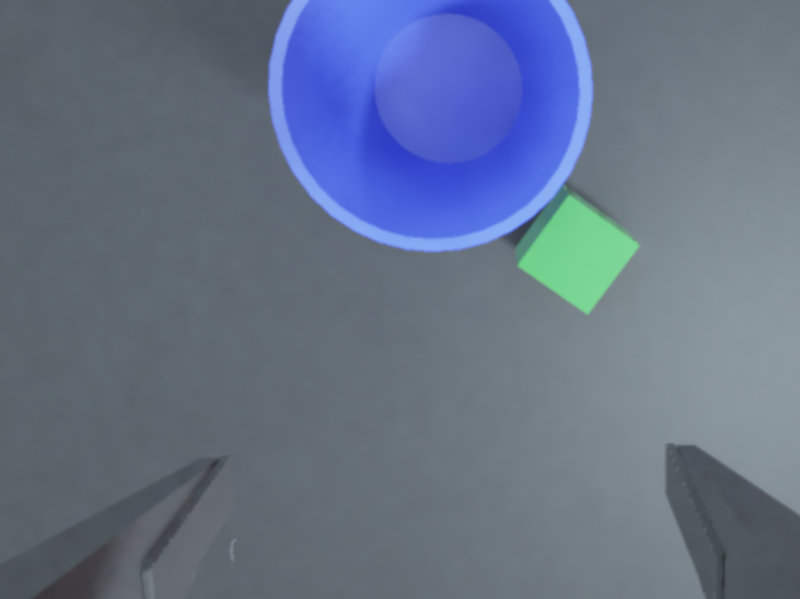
<question>Camera distance of the cup? (in centimetres) No need to be exact. Number only.</question>
<answer>27</answer>
<question>Does the TCP fall short of the cube seen at (x=574, y=249) after 30 cm along its heading? Yes or no?</question>
<answer>No</answer>
<question>Still short of the point at (x=81, y=320) after the jaws advance 30 cm straight ahead? Yes or no?</question>
<answer>No</answer>
<question>In tool terms, how much left/right and up/down until the tool tip points at the cup? (in centimetres) No need to be exact. Number only. Positive means right and up.</question>
<answer>[-1, +6]</answer>
<question>lateral offset of the cube seen at (x=574, y=249) from the end effector's fingertips. (in centimetres) No need to be exact. Number only. Count right as positive.</question>
<answer>+3</answer>
<question>Relative to the gripper, how far over to the left or right is the point at (x=81, y=320)? (in centimetres) No need to be exact. Number only. Use signs: + is right.</question>
<answer>-14</answer>
